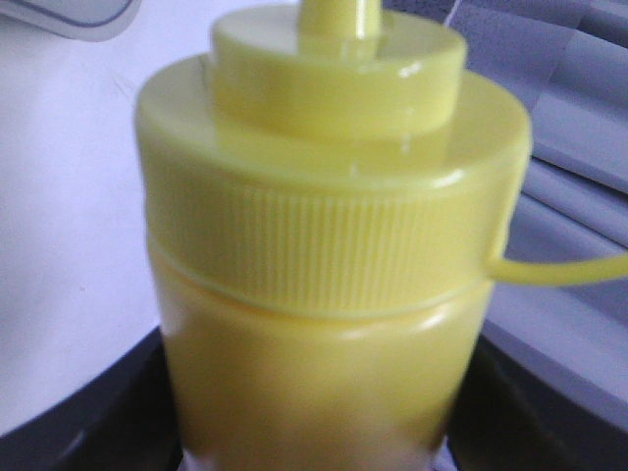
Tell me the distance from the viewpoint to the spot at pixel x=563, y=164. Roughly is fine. 32 inches
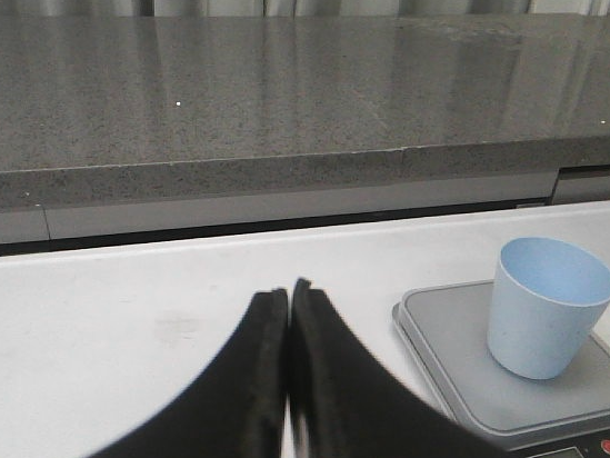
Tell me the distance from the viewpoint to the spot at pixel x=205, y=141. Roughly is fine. 22 inches
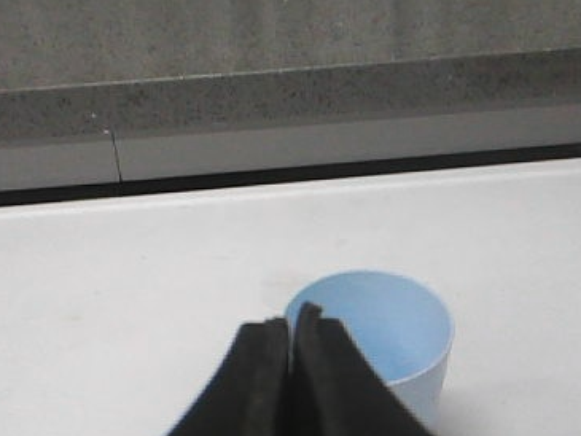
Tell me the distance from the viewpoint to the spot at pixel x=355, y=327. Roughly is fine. 15 inches
